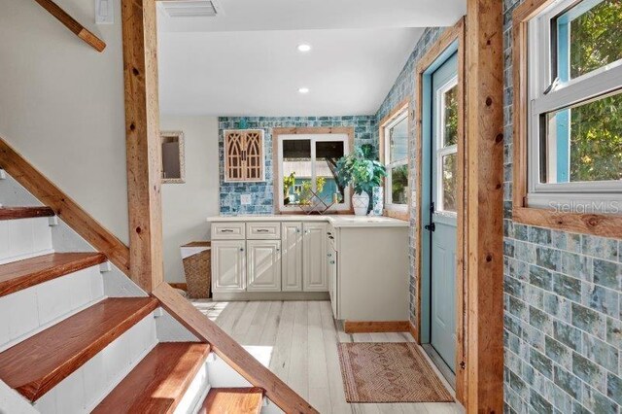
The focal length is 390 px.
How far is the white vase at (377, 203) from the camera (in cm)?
457.8
